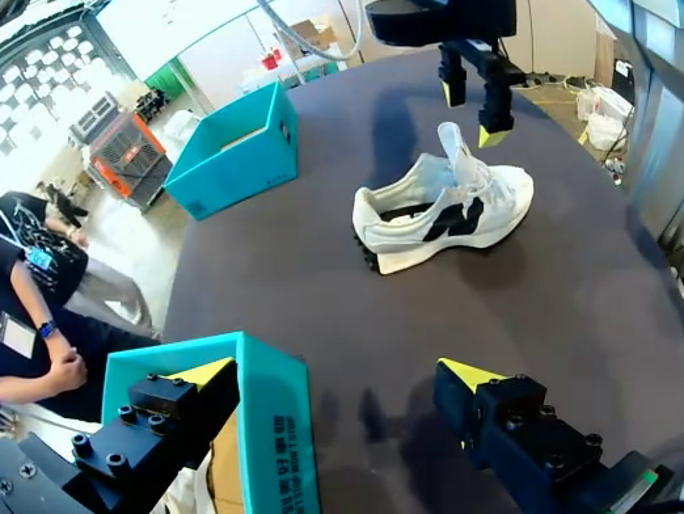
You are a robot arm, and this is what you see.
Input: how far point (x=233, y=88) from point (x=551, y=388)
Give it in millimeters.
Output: 3005 mm
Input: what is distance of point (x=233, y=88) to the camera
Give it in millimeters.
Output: 2226 mm
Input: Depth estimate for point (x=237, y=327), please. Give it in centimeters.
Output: 43.3 cm
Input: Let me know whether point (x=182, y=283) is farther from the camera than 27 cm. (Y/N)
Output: Y
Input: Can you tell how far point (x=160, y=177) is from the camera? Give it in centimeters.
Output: 272.4 cm
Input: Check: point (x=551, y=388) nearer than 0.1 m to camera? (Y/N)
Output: N
